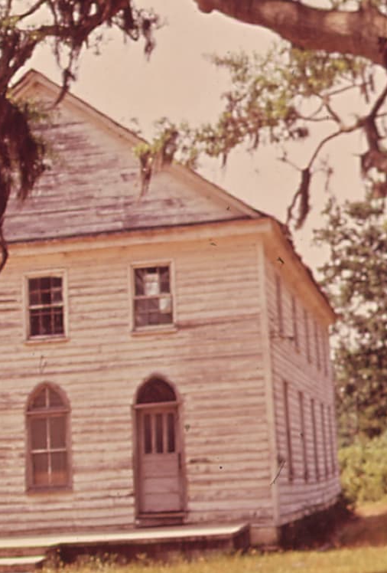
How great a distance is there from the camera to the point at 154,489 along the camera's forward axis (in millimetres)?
13291

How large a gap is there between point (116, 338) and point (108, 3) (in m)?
7.20

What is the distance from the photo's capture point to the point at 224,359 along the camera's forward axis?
484 inches

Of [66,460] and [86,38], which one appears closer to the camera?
[86,38]

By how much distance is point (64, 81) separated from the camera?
223 inches

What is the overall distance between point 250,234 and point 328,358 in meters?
1.46

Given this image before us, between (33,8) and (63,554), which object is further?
(63,554)

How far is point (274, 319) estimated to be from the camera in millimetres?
11581

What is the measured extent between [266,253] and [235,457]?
10.0 ft

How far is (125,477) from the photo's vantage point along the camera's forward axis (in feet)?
42.4

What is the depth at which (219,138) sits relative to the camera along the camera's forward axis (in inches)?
248

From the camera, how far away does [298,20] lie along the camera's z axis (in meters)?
5.13

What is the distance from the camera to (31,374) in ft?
37.2

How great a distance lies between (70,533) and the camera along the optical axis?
39.8ft

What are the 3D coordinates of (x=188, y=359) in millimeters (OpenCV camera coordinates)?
(-55, 925, 12126)

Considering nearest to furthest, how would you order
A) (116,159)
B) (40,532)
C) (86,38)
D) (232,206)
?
(86,38) → (116,159) → (232,206) → (40,532)

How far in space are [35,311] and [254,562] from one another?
395 centimetres

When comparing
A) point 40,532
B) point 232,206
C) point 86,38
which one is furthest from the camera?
point 40,532

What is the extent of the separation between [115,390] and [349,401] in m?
7.16

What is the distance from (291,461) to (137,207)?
3.80 m

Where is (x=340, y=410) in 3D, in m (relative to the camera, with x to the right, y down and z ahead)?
(0.97, 0.81, 6.17)

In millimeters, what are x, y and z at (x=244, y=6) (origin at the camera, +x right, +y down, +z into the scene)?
(296, -1631, 5330)
